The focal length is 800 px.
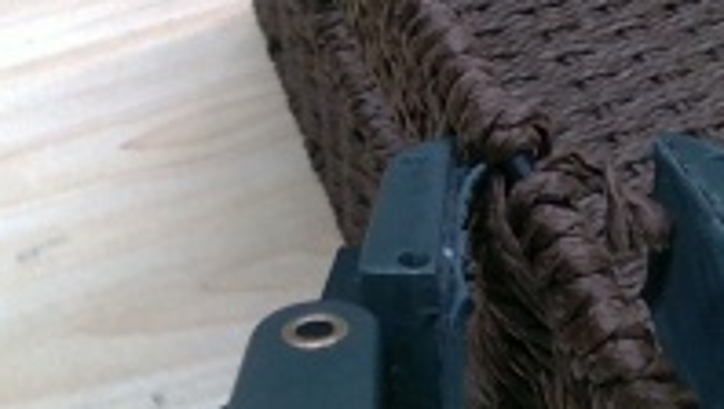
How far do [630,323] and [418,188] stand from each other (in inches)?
1.06

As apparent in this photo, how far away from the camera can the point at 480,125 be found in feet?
0.310

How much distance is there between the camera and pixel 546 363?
0.300 feet

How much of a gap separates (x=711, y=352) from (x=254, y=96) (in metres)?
0.200

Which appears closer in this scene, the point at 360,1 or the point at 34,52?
the point at 360,1

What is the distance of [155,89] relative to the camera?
26.1 cm

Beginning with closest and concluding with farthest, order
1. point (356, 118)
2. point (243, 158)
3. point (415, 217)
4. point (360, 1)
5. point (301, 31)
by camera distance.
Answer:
1. point (415, 217)
2. point (360, 1)
3. point (356, 118)
4. point (301, 31)
5. point (243, 158)

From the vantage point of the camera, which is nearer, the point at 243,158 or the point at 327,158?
the point at 327,158

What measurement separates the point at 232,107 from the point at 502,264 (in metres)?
0.174

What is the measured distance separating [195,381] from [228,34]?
121 mm

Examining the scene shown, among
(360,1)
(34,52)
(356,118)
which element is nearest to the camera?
(360,1)

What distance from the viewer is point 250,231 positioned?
23.1 cm

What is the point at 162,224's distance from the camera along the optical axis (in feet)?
0.767

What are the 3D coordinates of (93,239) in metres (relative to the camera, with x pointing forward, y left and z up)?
(0.232, 0.073, -0.009)

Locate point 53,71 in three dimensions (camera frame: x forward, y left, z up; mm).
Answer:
(267, 97, 43)

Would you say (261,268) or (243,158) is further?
(243,158)

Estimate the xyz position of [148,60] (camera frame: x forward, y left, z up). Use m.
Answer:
(0.268, 0.068, 0.047)

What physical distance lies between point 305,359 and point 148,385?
152 millimetres

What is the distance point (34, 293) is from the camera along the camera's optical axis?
22.3 centimetres

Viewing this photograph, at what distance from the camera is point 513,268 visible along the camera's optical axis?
0.306 feet

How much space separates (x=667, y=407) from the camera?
0.075 m

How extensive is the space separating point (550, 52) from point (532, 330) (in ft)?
0.548

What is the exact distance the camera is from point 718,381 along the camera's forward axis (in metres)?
0.075
